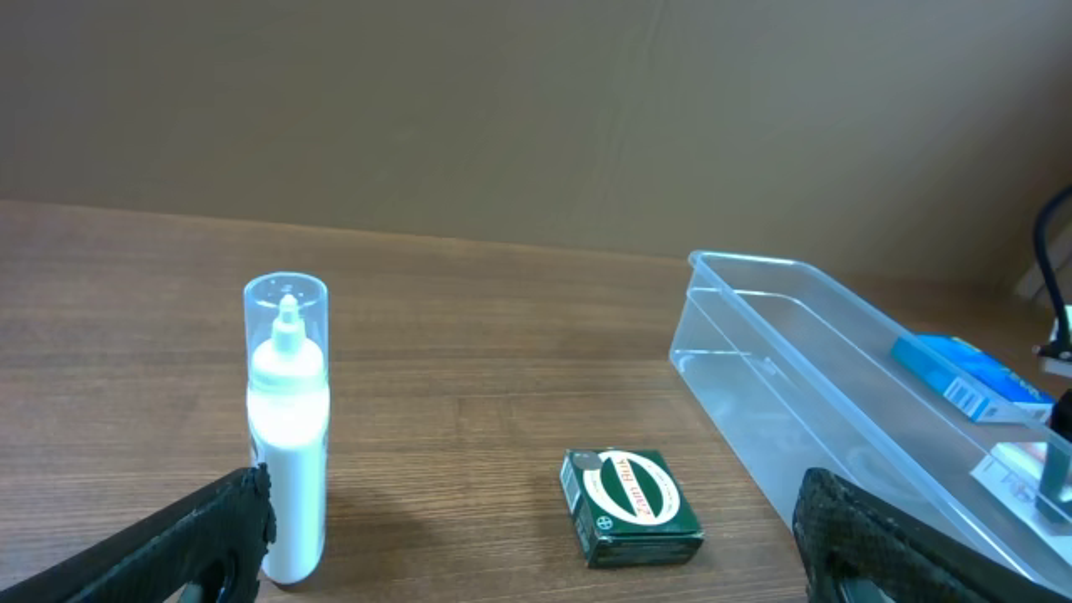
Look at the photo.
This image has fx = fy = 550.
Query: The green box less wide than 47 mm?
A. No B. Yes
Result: A. No
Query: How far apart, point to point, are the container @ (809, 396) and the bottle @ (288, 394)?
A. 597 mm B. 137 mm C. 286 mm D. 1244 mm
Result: C. 286 mm
